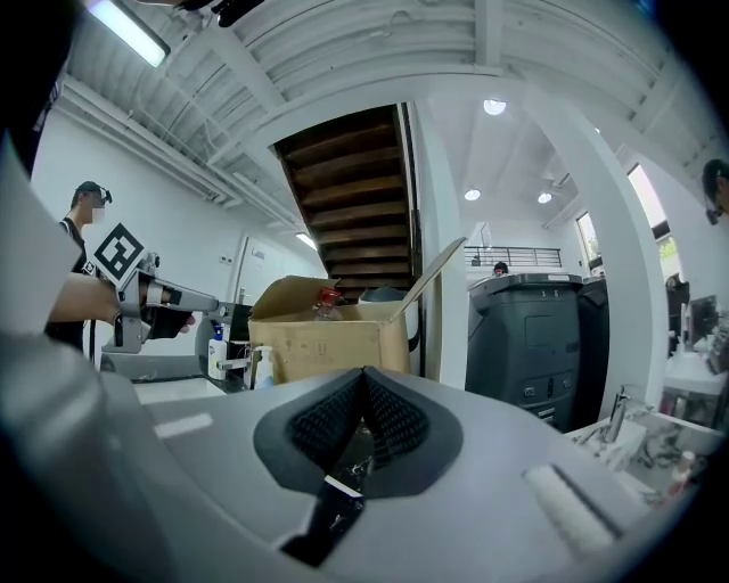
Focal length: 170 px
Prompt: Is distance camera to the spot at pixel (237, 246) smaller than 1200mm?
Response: No.

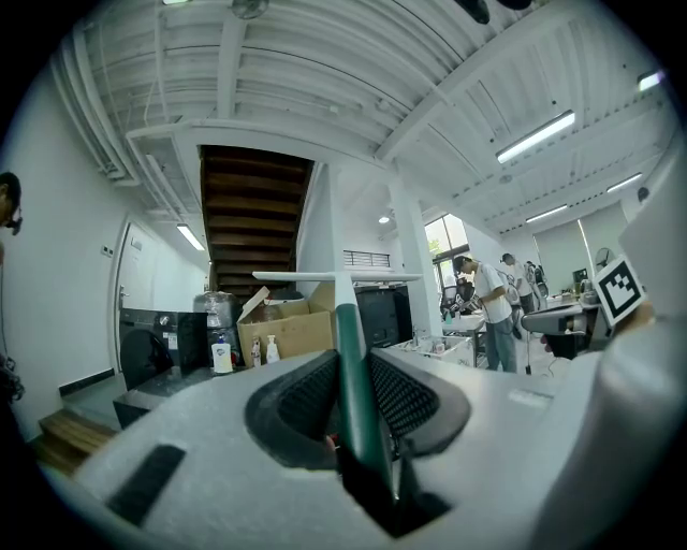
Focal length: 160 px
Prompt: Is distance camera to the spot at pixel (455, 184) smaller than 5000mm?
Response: Yes.

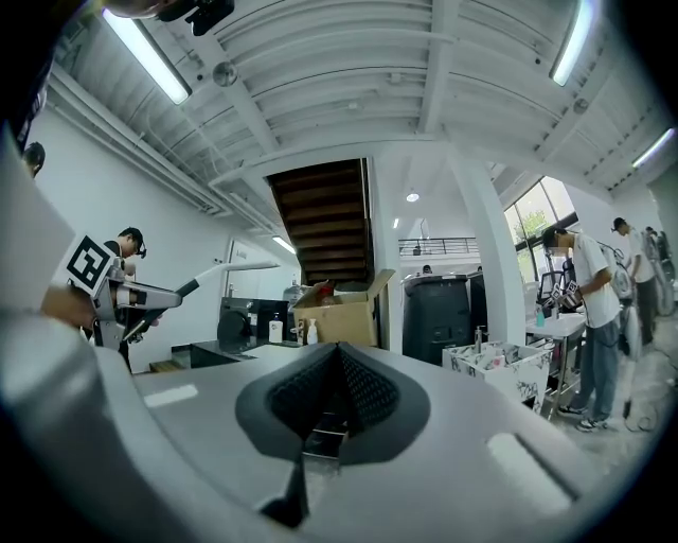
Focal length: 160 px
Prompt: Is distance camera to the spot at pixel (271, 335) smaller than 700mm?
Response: No.

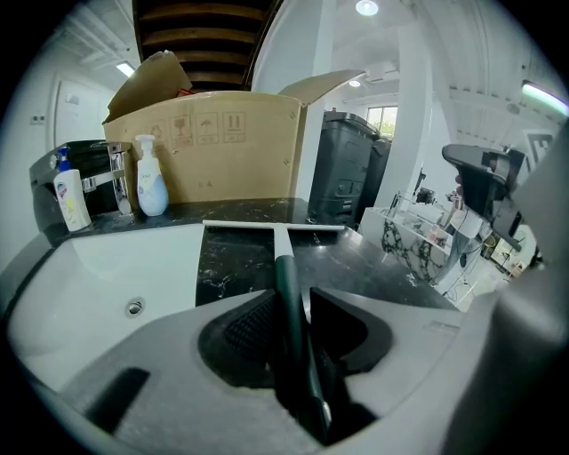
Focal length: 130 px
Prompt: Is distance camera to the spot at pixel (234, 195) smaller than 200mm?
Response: No.

